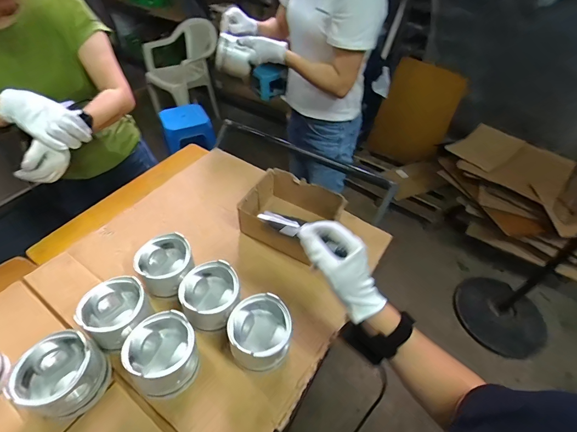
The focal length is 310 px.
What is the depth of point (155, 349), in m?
0.465
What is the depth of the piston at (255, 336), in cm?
53.4
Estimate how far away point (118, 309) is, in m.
0.506
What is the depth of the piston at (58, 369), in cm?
48.3
